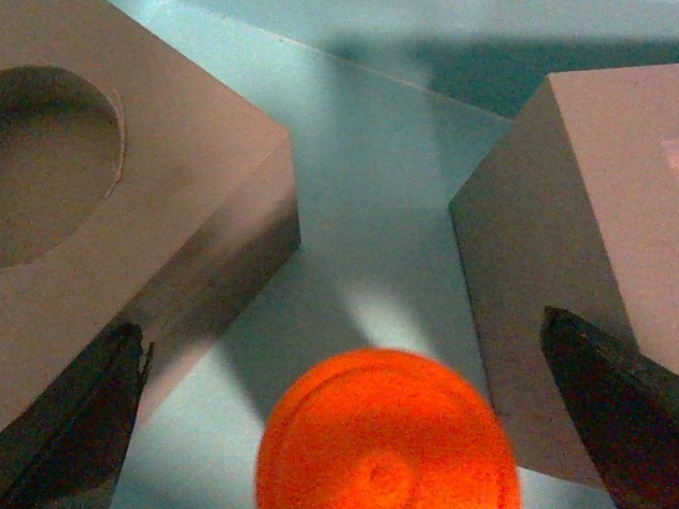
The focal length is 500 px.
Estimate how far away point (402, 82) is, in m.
0.206
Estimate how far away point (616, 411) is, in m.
0.081
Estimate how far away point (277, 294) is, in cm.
17.6
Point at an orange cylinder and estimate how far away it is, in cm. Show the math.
Pixel: (387, 442)
Edges: (266, 428), (501, 428)
Apparent span = 501 - 266 = 235 px
Actual span ≈ 4.1 cm
Distance = focal length * actual span / apparent span = 500 * 4.1 / 235 = 8.7 cm
